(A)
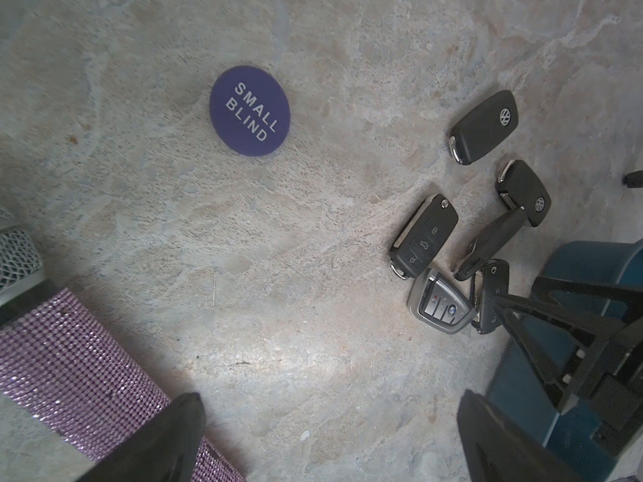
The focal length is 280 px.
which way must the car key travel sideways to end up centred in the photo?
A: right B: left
B
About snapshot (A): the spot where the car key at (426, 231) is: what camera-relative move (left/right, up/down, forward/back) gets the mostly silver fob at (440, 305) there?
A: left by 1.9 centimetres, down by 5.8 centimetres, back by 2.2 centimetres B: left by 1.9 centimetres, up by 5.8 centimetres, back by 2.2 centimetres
B
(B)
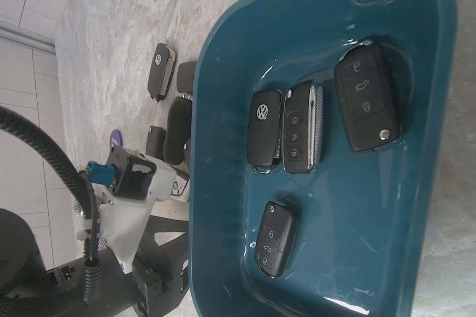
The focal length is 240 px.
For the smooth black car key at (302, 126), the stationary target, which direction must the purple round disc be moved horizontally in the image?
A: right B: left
A
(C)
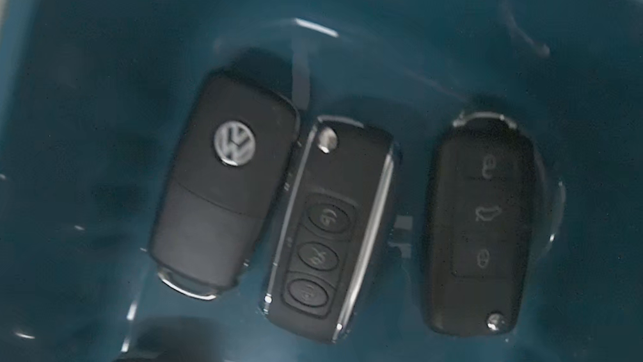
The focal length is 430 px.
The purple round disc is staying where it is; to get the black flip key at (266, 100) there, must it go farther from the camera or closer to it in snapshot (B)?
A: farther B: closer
A
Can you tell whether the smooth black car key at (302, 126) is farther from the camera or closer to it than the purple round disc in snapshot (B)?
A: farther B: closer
B
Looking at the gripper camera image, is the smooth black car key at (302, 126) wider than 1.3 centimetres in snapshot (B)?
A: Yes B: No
A
